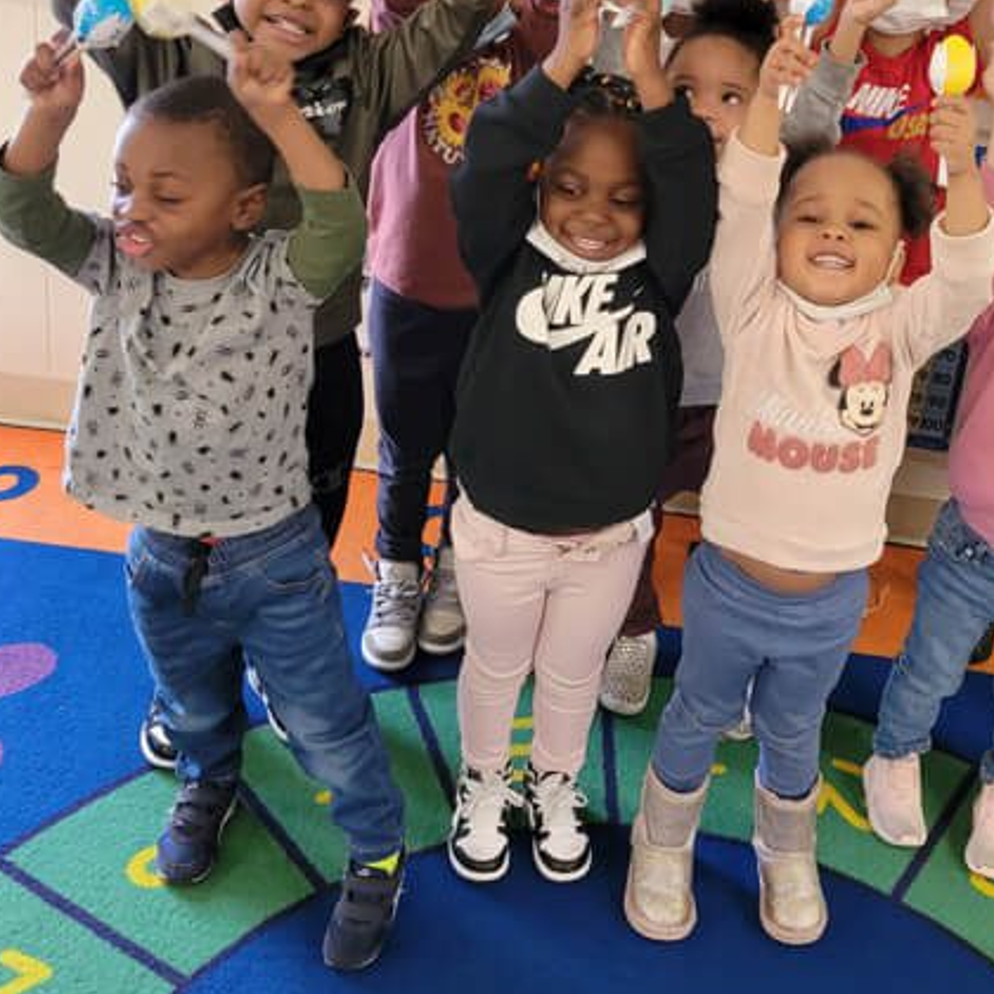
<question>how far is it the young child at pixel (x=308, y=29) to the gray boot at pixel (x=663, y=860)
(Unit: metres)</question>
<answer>0.88 m.</answer>
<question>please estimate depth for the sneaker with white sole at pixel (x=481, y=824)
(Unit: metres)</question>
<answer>1.75 m.</answer>
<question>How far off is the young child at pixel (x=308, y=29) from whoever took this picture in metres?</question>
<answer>1.66 m.</answer>
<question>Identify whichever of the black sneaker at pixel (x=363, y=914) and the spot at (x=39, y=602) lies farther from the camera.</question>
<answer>The spot at (x=39, y=602).</answer>
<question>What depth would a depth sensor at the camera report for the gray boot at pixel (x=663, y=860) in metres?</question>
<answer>1.73 m.</answer>
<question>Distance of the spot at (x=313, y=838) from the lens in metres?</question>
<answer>1.78 m.</answer>
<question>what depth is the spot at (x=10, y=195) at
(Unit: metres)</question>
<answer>1.42 m.</answer>
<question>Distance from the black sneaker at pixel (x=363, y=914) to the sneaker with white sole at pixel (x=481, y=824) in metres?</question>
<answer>0.16 m.</answer>
